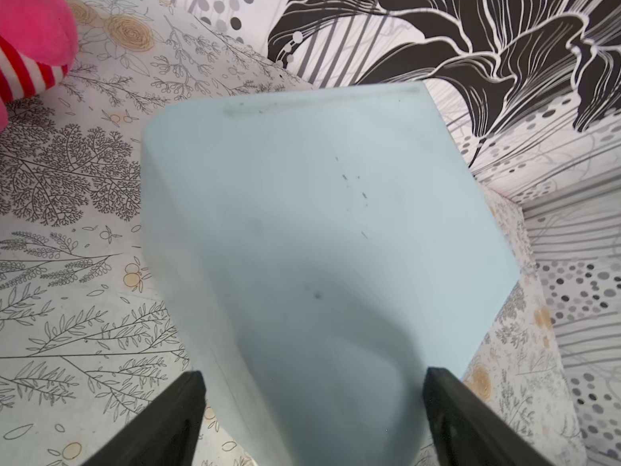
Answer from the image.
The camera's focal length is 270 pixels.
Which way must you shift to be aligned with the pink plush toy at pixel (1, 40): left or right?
left
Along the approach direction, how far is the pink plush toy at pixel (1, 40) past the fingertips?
12.2 cm
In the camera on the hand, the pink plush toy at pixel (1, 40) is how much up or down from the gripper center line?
10.9 cm up
